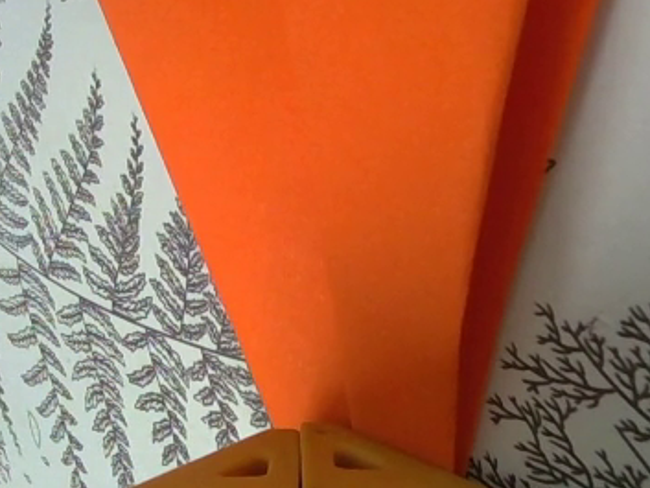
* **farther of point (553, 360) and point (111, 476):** point (111, 476)
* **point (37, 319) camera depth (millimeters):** 148
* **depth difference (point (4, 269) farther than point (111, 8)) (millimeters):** 52
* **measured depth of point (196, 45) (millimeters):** 93
